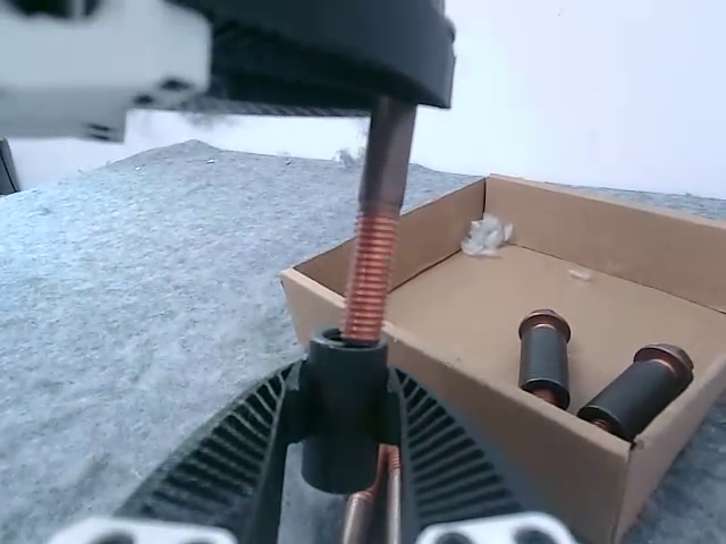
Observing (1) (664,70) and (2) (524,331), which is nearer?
(2) (524,331)

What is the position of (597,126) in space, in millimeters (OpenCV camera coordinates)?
(168, -111, 388)

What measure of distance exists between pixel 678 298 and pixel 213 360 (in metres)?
0.226

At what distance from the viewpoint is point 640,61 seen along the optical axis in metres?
0.354

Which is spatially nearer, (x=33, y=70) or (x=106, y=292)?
(x=33, y=70)

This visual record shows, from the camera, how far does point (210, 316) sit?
0.281m

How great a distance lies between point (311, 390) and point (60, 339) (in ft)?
0.723

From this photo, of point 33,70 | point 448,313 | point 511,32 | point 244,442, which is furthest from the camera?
point 511,32

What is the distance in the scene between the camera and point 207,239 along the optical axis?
1.252 feet

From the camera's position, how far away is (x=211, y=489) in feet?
0.269

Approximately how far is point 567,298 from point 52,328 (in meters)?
0.279

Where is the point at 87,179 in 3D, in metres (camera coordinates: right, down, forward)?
(-0.326, -0.106, 0.583)

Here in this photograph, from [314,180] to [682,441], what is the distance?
1.271 feet

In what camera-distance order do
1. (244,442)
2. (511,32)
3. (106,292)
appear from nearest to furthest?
(244,442) → (106,292) → (511,32)

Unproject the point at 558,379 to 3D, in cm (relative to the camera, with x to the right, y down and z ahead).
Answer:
(6.7, 3.9, 18.6)

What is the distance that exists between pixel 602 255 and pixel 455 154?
223mm

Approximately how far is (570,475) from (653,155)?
0.312m

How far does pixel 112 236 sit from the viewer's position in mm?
409

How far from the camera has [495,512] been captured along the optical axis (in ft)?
0.259

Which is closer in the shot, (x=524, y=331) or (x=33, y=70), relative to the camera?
(x=33, y=70)

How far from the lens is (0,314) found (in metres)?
0.307

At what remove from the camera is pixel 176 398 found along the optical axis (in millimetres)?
222

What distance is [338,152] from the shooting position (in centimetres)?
54.0
